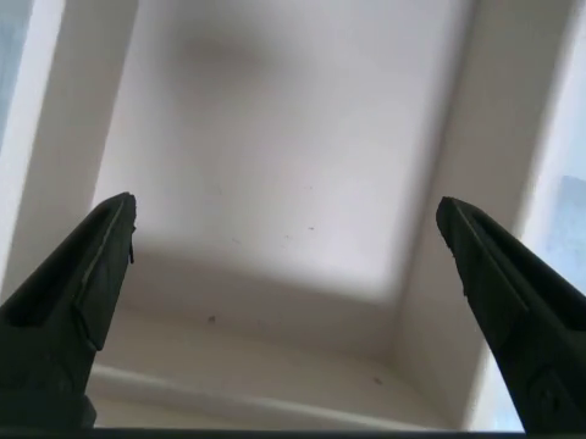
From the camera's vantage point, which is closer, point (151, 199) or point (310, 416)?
point (310, 416)

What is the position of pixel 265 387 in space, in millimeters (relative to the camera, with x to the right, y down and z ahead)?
(-21, 121, 288)

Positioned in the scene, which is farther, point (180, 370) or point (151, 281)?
point (151, 281)

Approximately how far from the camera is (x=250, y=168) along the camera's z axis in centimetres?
38.7

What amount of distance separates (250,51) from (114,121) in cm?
14.4

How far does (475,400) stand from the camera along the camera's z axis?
0.29 metres

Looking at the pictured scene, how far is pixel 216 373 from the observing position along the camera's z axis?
28.8 cm

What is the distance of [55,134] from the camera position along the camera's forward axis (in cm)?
26.3

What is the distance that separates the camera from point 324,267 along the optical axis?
0.41m

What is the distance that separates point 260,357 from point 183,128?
0.727 feet

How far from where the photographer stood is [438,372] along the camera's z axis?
331mm

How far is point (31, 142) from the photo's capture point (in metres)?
0.24

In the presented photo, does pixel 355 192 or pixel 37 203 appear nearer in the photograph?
pixel 37 203

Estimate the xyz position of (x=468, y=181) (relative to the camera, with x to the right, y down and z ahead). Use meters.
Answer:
(0.144, -0.032, 0.344)

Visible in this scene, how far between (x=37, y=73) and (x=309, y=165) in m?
0.24

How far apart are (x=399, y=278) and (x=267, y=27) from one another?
0.914ft

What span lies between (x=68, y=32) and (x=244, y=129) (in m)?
0.17

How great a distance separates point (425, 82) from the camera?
0.40 m

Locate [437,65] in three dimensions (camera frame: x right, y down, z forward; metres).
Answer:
(0.140, -0.151, 0.403)

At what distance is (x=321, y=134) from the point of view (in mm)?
392

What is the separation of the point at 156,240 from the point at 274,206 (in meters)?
0.12
